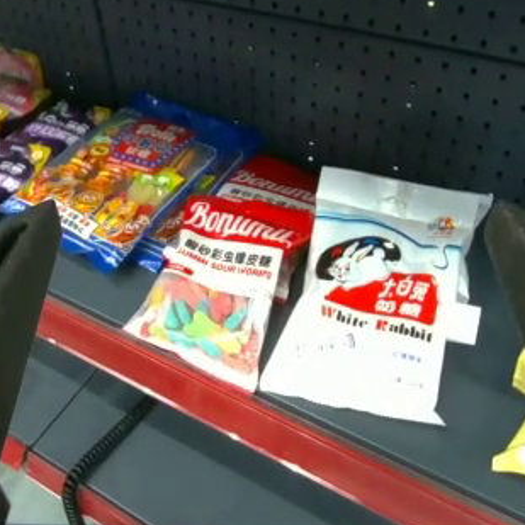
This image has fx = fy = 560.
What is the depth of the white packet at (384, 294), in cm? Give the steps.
Real size: about 12.0 cm
Edges: (306, 278), (454, 310)
Apparent size = sqrt((454 - 306)^2 + (310 - 278)^2) = 151 px
Depth = focal length * real size / apparent size = 560 * 12.0 / 151 = 44.5 cm
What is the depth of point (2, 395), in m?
0.096
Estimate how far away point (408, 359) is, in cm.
43.1
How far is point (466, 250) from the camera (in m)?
0.501
